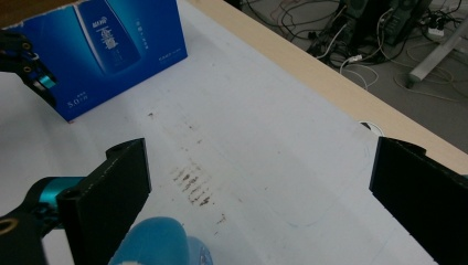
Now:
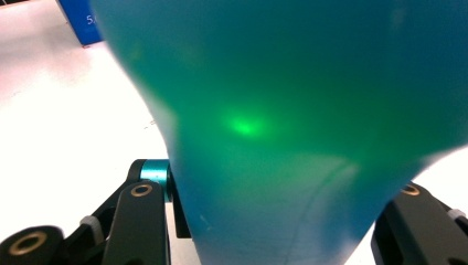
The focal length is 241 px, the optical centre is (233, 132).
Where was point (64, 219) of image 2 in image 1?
out of view
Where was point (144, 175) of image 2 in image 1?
on the gripper
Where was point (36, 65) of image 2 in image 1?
[35, 147]
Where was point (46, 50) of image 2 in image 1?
[39, 128]
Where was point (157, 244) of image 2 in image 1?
on the gripper
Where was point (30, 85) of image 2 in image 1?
[35, 170]
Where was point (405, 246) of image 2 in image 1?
out of view
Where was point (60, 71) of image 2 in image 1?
[55, 152]
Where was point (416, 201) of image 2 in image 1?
out of view
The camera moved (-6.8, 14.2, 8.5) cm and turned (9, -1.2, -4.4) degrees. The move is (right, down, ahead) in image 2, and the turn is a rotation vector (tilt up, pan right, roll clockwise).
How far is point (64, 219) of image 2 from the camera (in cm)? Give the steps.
Same point in image 1: out of view, so can't triangulate
Depth by eye ≈ 16.4 cm
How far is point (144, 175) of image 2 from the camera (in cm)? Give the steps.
Same point in image 1: it moves with the camera, so can't triangulate
Depth by eye ≈ 8.5 cm
